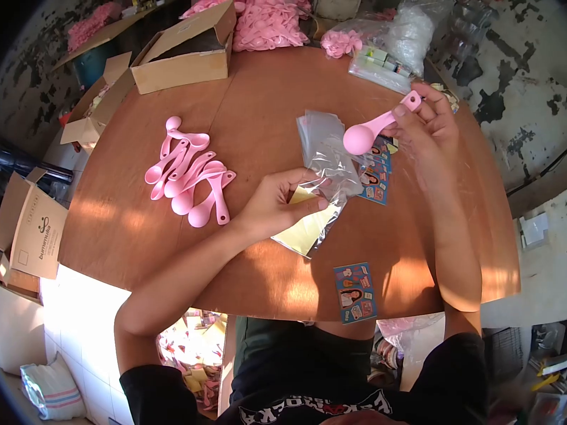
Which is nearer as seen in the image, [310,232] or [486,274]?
[310,232]

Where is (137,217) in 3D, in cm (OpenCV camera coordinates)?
(-25.8, 0.7, 32.4)

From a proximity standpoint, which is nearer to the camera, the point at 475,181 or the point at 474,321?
the point at 474,321

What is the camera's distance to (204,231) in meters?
0.320

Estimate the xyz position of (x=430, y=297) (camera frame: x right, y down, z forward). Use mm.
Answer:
(266, 156, 314)

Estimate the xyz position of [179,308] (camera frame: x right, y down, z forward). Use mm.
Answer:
(-142, 127, 253)

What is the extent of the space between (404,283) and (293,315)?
0.640 ft

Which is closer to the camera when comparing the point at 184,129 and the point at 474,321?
the point at 474,321

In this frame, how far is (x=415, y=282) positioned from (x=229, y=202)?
1.143 ft

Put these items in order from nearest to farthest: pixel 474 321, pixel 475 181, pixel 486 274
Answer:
pixel 474 321 → pixel 486 274 → pixel 475 181

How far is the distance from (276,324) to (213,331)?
1.567ft

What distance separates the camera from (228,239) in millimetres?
269

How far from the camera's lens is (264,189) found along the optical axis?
10.61 inches

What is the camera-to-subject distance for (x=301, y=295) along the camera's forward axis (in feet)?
0.998

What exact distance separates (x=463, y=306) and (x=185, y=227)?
1.513 feet

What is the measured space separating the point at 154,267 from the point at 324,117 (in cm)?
41.4

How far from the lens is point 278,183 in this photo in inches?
10.49

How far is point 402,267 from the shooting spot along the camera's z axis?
1.086ft

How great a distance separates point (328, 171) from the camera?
0.267 m

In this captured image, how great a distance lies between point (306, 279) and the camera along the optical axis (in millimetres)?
314

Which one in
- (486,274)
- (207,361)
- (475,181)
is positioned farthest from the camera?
(207,361)

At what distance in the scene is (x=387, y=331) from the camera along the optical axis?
0.540 meters

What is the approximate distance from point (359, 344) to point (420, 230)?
28.3 cm
